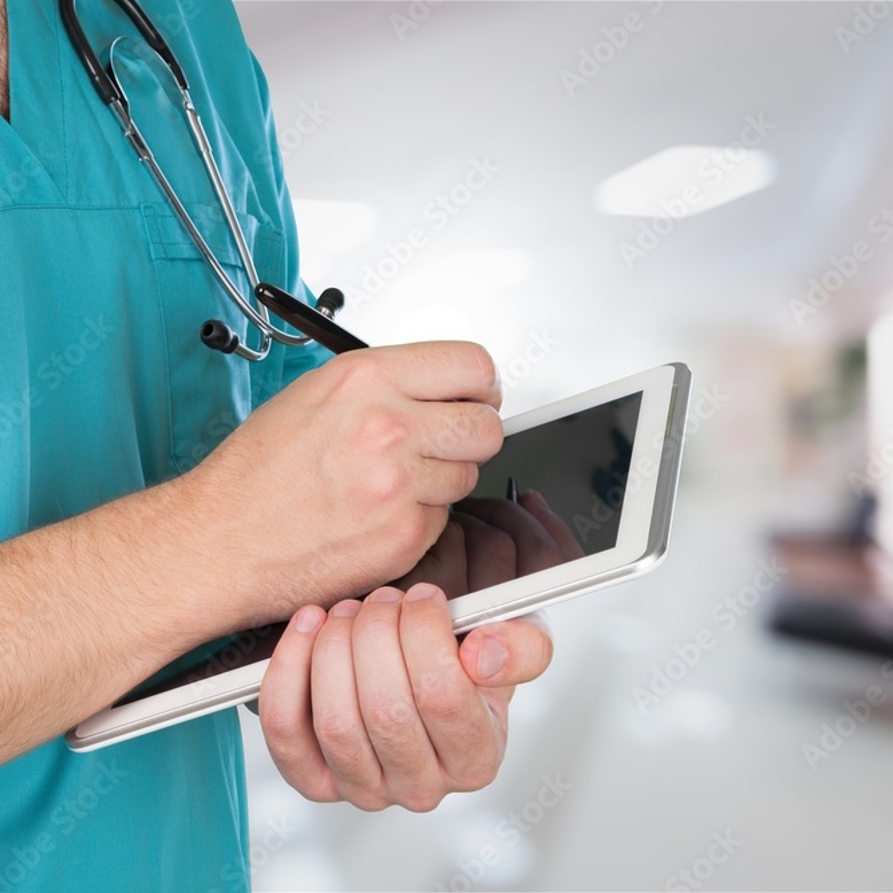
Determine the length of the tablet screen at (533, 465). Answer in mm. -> My estimate is 219 mm.
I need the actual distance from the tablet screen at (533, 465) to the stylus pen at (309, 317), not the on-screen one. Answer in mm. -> roughly 106 mm
